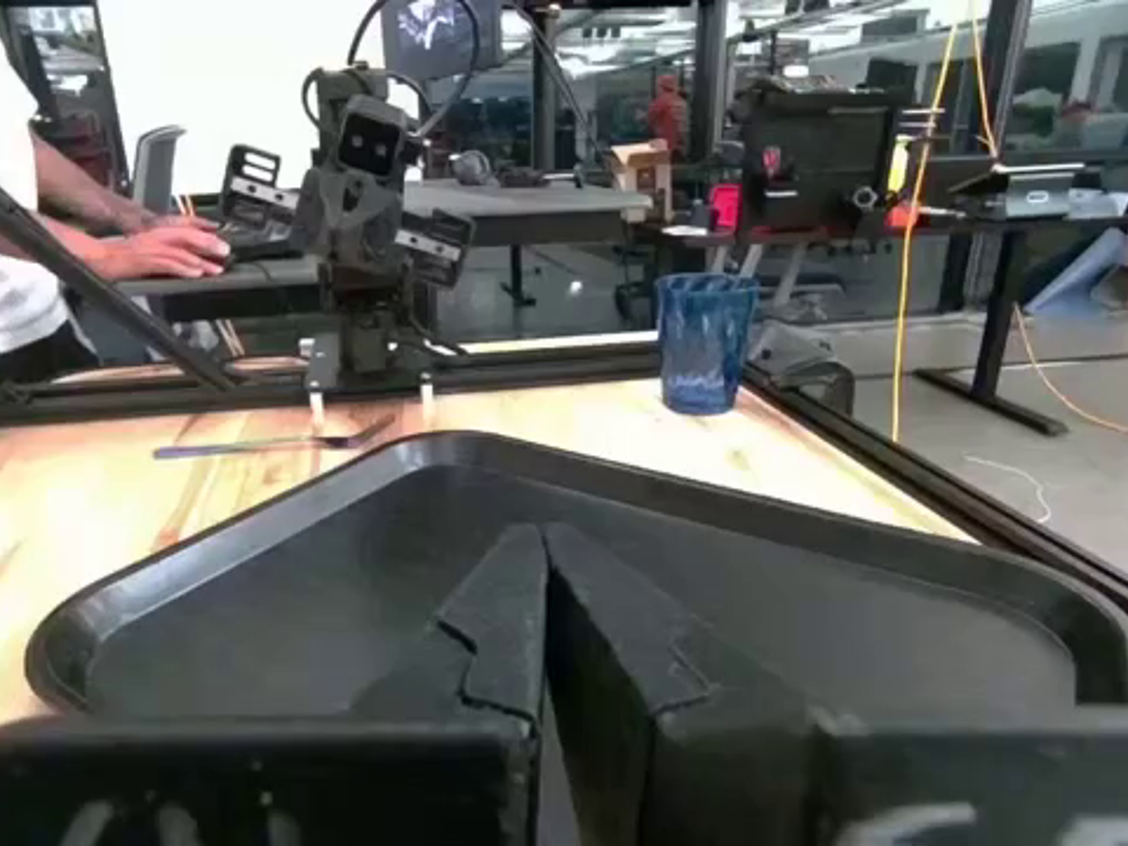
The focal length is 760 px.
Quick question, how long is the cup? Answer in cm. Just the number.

12.5

